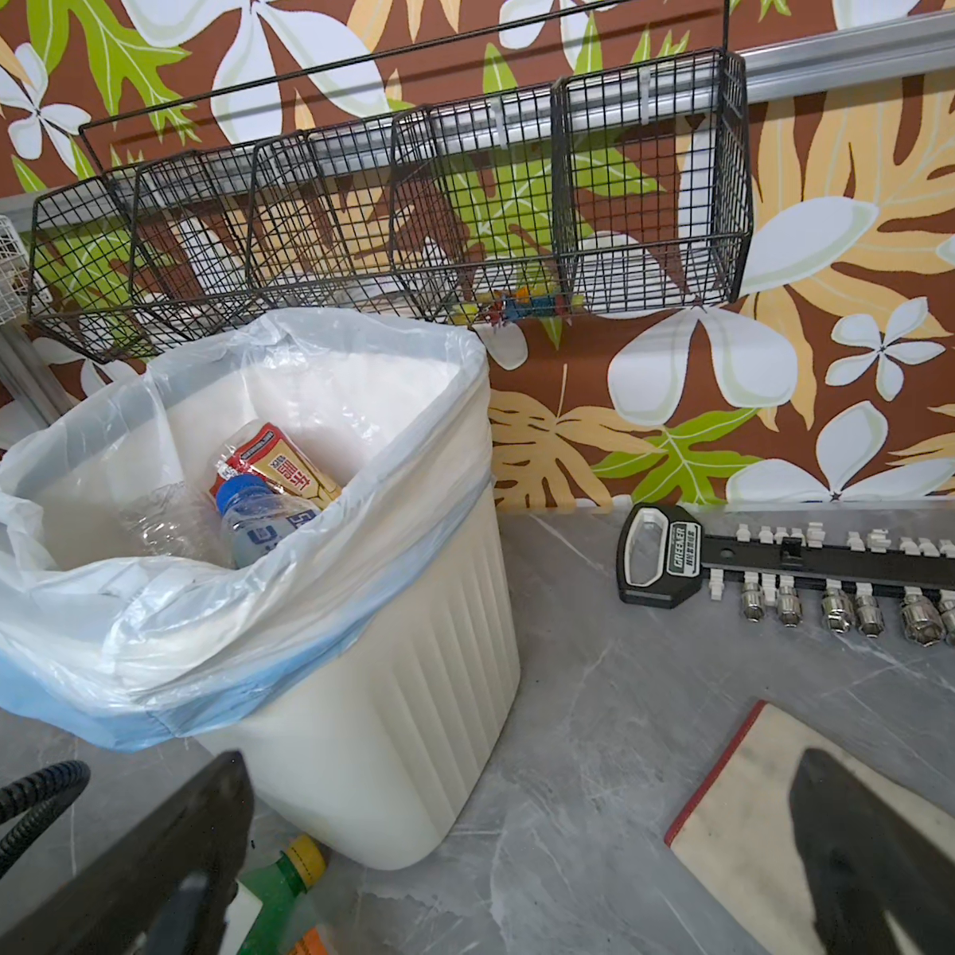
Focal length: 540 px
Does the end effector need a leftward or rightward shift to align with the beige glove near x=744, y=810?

From the hand's current position, the beige glove near x=744, y=810 is to the right.

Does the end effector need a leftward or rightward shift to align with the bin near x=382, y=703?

From the hand's current position, the bin near x=382, y=703 is to the left.

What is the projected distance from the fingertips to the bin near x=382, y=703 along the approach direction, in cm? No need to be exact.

The axial distance from the jaws to the bin near x=382, y=703 is 14cm.

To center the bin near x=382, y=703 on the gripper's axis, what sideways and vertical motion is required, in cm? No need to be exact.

To center the bin near x=382, y=703 on the tool axis, the gripper moves 7cm to the left and 14cm down.

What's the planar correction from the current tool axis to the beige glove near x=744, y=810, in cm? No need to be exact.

In the tool frame, pointing the fingers straight at the beige glove near x=744, y=810 calls for a shift of 16cm to the right and 27cm down.

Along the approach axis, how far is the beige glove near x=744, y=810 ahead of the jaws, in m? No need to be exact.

Ignoring sideways offset, the beige glove near x=744, y=810 is ahead of the fingertips along the approach axis by 0.17m.

